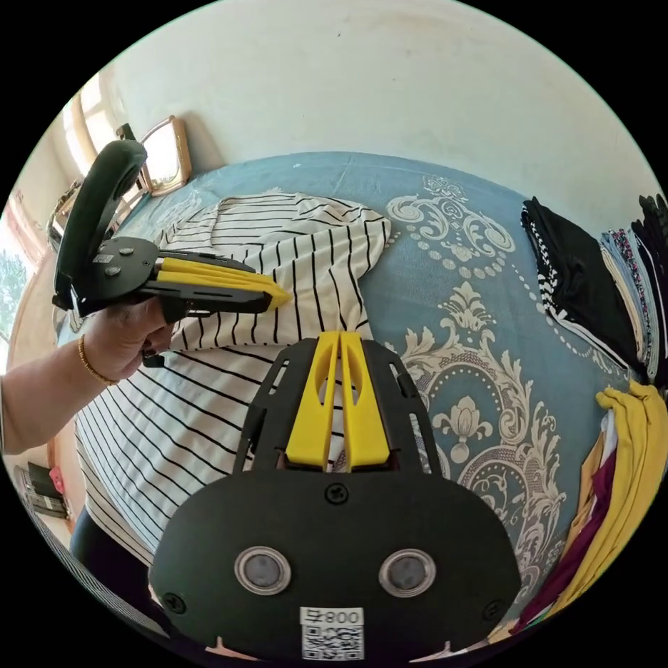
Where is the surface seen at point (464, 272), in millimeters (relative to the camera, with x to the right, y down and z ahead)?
(186, -89, 245)

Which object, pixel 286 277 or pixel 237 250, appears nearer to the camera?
pixel 286 277

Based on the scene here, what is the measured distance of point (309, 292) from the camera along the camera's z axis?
24.0cm

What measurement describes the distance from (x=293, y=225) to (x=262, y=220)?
0.087 m

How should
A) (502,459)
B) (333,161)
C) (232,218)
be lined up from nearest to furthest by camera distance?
(502,459) → (232,218) → (333,161)

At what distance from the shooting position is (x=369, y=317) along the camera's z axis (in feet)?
0.741

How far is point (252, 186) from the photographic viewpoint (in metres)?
0.445

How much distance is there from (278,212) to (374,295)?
0.914ft

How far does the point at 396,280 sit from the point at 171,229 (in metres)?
0.614

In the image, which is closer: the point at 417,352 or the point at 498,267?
the point at 417,352

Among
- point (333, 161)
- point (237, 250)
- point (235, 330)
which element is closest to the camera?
point (235, 330)

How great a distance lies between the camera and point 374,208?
332 mm

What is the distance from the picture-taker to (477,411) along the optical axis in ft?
0.538

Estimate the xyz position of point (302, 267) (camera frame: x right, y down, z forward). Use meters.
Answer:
(-0.043, -0.091, 0.265)

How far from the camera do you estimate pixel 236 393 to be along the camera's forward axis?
19.6cm

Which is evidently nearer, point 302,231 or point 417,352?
point 417,352

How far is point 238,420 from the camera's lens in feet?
0.596

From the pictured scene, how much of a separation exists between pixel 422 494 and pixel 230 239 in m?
0.434

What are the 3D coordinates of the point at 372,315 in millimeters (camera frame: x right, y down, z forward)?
(45, -22, 227)

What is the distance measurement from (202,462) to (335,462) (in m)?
0.146

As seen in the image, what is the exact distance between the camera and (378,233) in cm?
28.5

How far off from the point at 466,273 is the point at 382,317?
151mm

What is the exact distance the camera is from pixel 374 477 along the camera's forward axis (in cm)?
4.7
